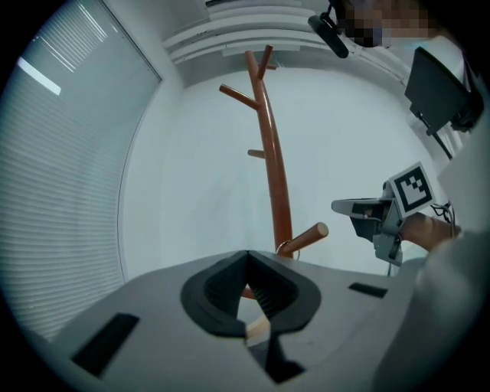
<question>Report the depth value at the surface at (228,208).</question>
<answer>Approx. 57.6 cm.</answer>
<question>between the surface at (237,119) and the surface at (315,256) which is further from camera</question>
<answer>The surface at (237,119).</answer>
<question>Which one is closer up, the surface at (142,242) or the surface at (287,240)?</question>
<answer>The surface at (287,240).</answer>
<question>Could you tell me how far apart the surface at (249,241) and the surface at (237,119) really are?</question>
<answer>Approx. 71.1 cm.</answer>
<question>distance the surface at (228,208) and the surface at (216,237)</question>
<answer>Approx. 15.9 cm.</answer>
<question>Distance of the surface at (287,240) relative to the surface at (142,242)?</question>
<answer>Approx. 64.7 cm.</answer>
<question>What is the depth value of the surface at (249,241)?</question>
<answer>Approx. 54.7 cm.</answer>
